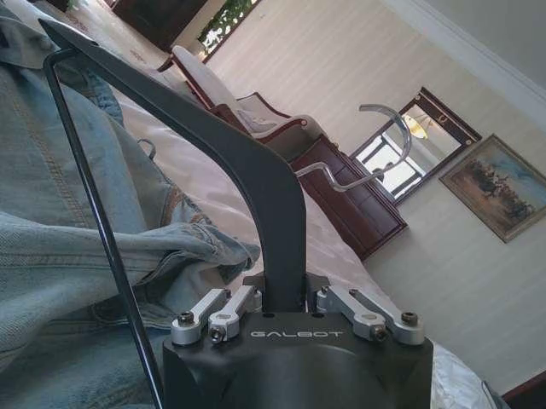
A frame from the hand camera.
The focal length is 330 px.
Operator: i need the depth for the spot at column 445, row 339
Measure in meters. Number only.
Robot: 3.018
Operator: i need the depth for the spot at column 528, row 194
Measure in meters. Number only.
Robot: 2.865
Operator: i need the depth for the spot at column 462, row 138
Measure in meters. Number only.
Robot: 3.083
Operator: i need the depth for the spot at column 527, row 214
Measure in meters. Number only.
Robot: 2.856
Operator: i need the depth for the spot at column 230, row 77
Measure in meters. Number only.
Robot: 4.234
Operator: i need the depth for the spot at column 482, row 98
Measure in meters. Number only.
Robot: 3.080
